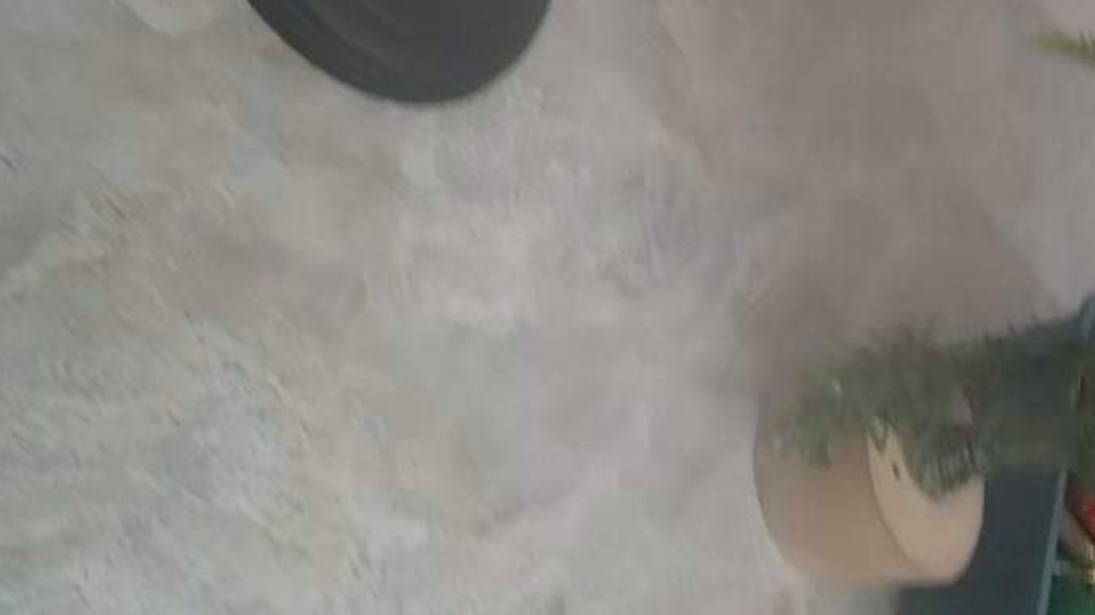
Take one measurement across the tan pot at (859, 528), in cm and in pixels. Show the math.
Physical span ≈ 7.9 cm
Edge pixels: (758, 497), (979, 527)
Span in pixels = sqrt((979 - 758)^2 + (527 - 497)^2) = 223 px
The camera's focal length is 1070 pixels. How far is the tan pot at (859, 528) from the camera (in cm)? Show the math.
Depth = focal length * physical span / span in pixels = 1070 * 7.9 / 223 = 37.9 cm
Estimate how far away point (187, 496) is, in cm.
23.7
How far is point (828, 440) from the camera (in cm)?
34.7
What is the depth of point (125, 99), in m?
0.248
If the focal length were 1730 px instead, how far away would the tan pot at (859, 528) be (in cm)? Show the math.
Depth = focal length * physical span / span in pixels = 1730 * 7.9 / 223 = 61.3 cm
